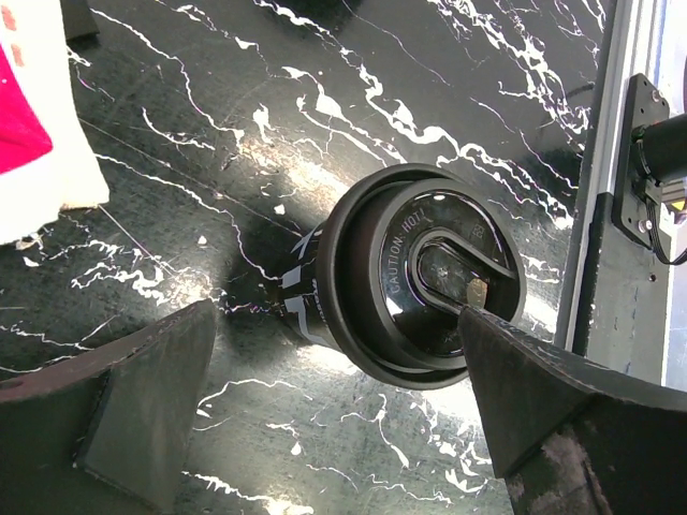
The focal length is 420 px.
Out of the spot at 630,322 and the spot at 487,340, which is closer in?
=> spot at 487,340
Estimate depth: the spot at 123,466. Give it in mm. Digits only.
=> 87
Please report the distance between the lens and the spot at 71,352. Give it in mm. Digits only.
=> 189
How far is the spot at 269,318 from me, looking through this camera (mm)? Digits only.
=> 236
